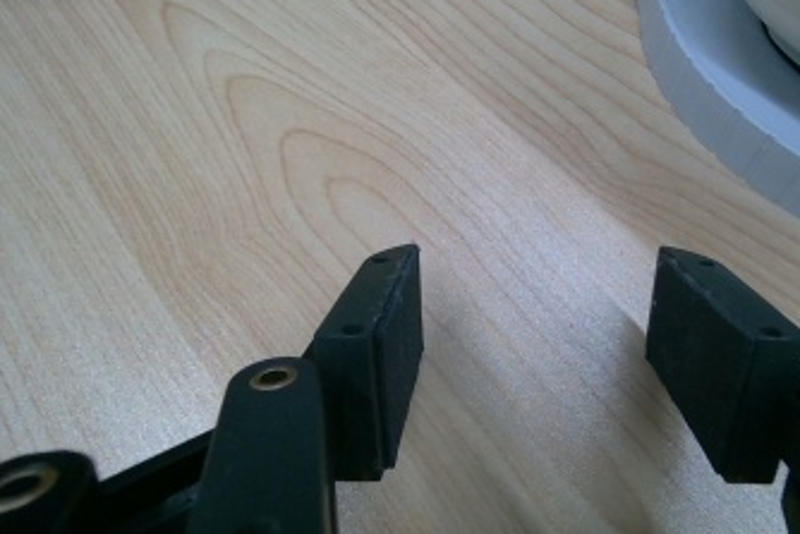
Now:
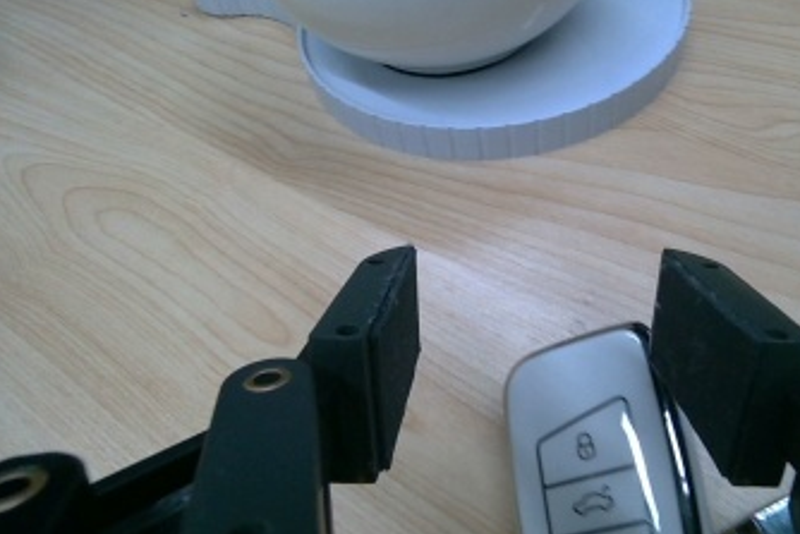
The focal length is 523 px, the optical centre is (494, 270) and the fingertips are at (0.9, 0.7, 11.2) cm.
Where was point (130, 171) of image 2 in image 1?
[378, 125]
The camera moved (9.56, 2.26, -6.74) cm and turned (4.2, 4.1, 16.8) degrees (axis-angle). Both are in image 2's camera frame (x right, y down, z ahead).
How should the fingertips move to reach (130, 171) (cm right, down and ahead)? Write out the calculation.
Match in image 1: (378, 125)
Lens distortion: small
Corrected for the turn = (378, 125) rotated by (-4.2, -4.1, -16.8) degrees = (309, 208)
Parallax in x = 309 - 130 = 179 px
Pixels from centre = 309 - 494 = -185 px
Depth = (focal length * move right - pixels from centre * move ahead) / parallax = (523 * 9.56 - (-185) * (-6.74)) / 179 = (4999.88 - 1246.9) / 179 = 3752.98 / 179 = 21.0 cm
Right of the camera ≈ -14.8 cm
Down from the camera ≈ -4.0 cm
Offset = (right, down, depth) - fingertips = (-14.8, -4.0, 21.0) - (0.9, 0.7, 11.2) = (-15.7, -4.7, 9.8) cm
Would the fingertips close on that exact spot? no
